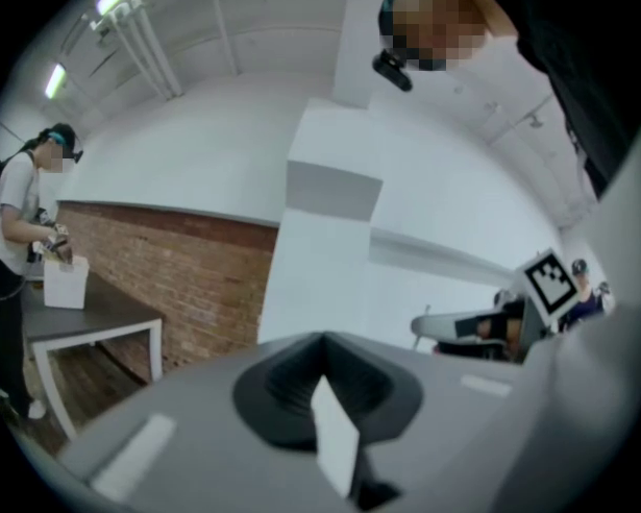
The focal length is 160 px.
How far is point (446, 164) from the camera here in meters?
0.893

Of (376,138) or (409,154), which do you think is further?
(409,154)

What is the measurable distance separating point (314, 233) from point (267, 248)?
1.035 ft

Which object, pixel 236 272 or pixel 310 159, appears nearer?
pixel 310 159

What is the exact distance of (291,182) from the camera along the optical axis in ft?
2.009

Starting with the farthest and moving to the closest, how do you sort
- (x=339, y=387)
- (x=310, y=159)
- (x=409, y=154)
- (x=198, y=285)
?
(x=409, y=154), (x=198, y=285), (x=310, y=159), (x=339, y=387)

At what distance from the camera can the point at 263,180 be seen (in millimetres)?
754

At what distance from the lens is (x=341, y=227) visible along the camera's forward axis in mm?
689

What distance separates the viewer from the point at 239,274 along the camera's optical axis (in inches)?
31.54

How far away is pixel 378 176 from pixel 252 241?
711 mm

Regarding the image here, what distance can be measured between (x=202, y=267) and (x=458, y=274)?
168.0cm

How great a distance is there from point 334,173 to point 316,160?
8.9cm

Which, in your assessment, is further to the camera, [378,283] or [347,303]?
[378,283]

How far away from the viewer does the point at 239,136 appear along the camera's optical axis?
79.3 cm

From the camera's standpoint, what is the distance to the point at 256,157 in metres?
0.775

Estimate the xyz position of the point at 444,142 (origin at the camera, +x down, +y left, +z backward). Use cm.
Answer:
(-96.7, -105.6, -94.7)

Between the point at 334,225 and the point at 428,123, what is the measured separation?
1.408 m

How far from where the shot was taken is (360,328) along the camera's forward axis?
0.626 m

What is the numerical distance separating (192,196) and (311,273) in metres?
0.796

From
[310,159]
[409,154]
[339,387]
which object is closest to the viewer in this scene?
[339,387]

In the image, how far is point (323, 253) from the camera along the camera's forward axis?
2.179 ft

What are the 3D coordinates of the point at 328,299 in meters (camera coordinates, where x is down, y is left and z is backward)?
(0.179, -0.034, -0.635)

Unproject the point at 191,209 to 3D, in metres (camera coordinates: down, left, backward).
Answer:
(-0.260, 0.711, -0.700)
